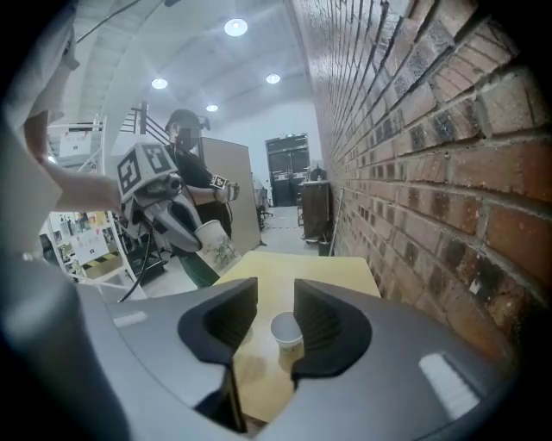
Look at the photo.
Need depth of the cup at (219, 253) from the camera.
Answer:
0.207 metres.
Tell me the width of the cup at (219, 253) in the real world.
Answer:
0.060 metres.
